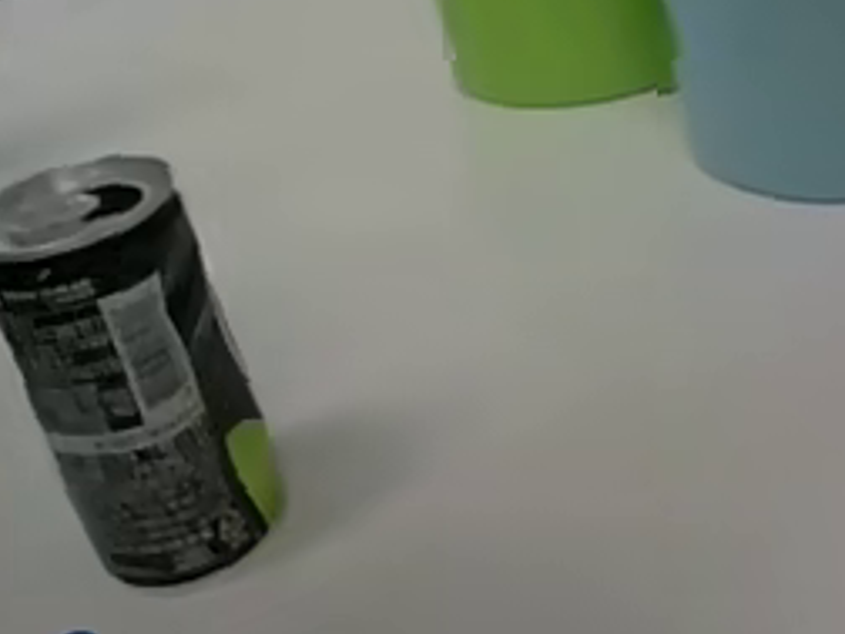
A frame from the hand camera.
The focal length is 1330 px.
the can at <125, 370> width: 0.05 m.
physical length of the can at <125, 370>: 0.11 m.
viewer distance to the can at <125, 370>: 0.31 m.
